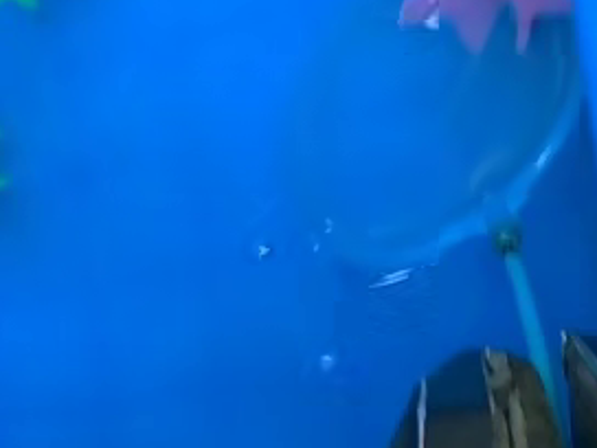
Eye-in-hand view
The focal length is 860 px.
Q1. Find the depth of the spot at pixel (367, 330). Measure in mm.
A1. 160

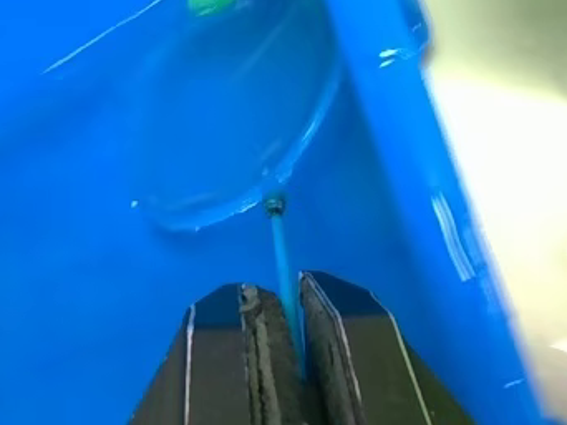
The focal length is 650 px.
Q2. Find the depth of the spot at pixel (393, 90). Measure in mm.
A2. 105

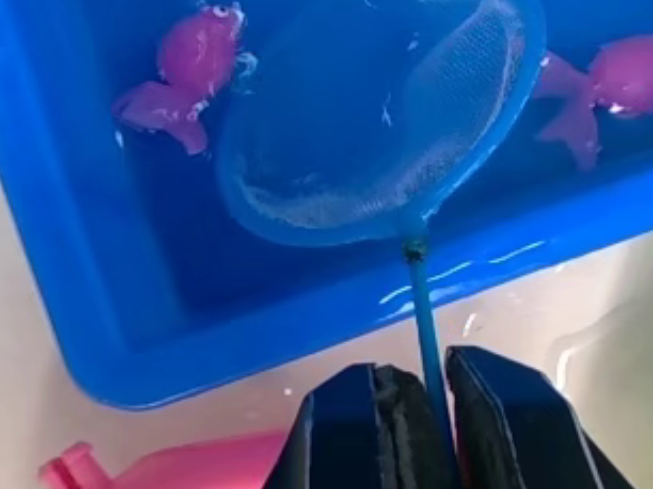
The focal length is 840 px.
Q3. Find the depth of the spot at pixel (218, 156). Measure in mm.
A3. 191

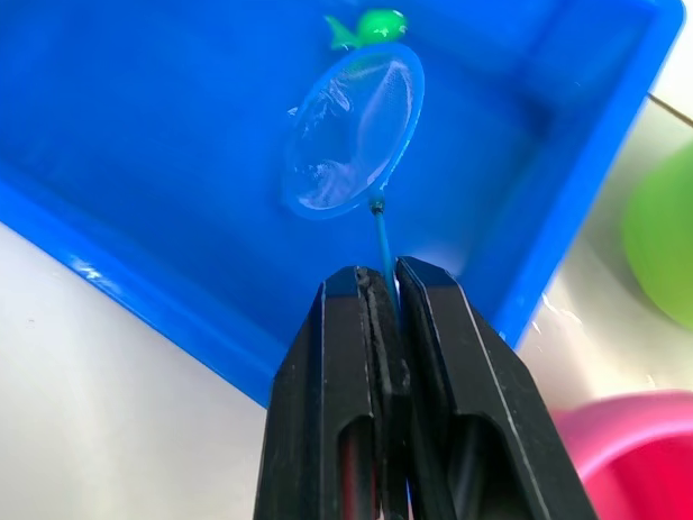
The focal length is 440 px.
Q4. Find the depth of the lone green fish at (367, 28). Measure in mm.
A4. 196

